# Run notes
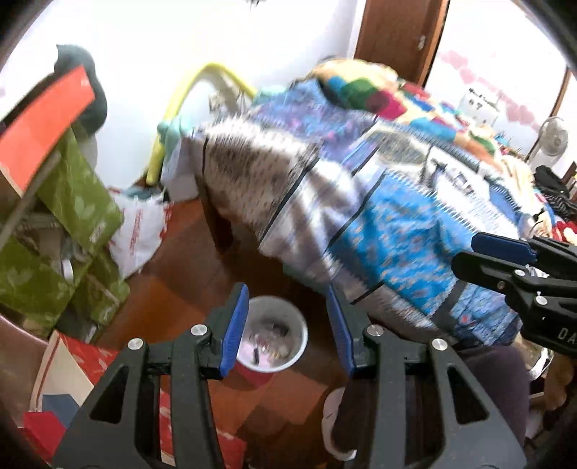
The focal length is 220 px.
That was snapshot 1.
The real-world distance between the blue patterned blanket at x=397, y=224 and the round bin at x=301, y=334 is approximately 324 millimetres.
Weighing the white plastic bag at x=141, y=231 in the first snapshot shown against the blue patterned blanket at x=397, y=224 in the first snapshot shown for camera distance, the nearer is the blue patterned blanket.
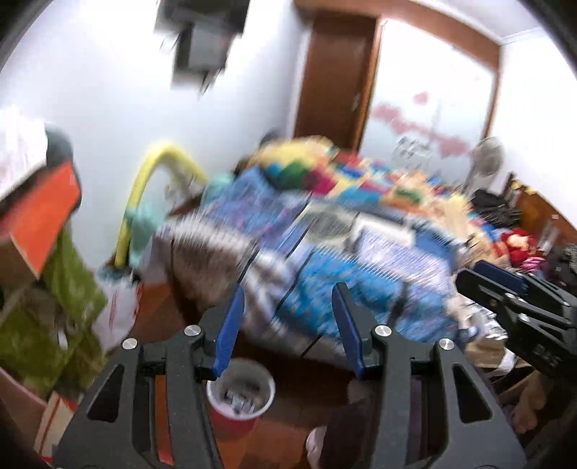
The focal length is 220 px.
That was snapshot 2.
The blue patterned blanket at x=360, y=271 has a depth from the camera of 519 millimetres.
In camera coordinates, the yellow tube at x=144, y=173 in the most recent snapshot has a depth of 907 millimetres.
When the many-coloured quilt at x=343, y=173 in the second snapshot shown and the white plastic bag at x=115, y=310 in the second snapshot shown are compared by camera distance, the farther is the many-coloured quilt.
